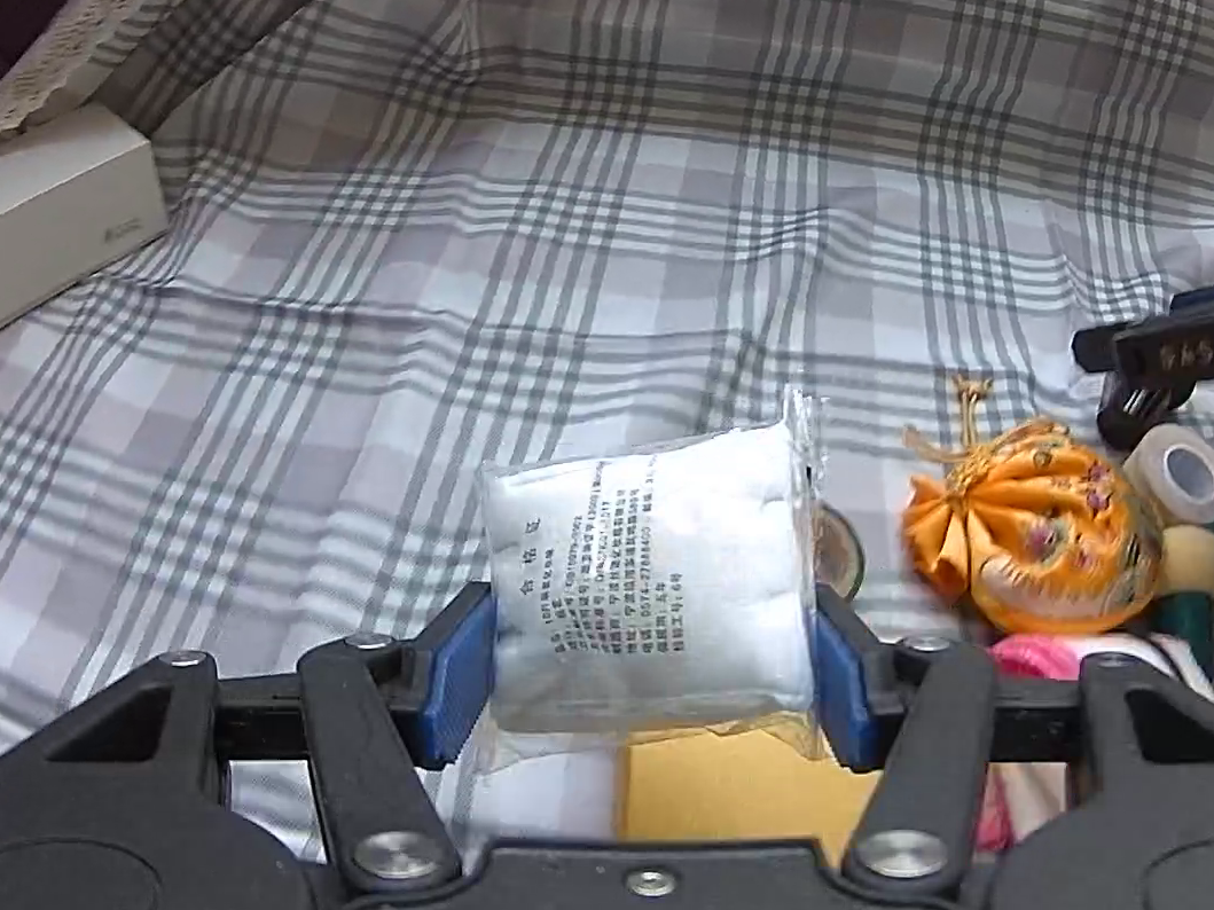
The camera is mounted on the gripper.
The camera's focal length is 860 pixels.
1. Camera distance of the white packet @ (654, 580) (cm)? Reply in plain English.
The white packet @ (654, 580) is at a depth of 13.3 cm.
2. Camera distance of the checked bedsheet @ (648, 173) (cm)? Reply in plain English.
The checked bedsheet @ (648, 173) is at a depth of 42.1 cm.
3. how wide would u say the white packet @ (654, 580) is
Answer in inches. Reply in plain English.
The span of the white packet @ (654, 580) from edge to edge is 2.2 in.
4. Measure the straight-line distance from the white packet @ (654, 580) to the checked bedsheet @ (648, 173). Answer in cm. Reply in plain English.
The 3D distance between the white packet @ (654, 580) and the checked bedsheet @ (648, 173) comes to 32.2 cm.
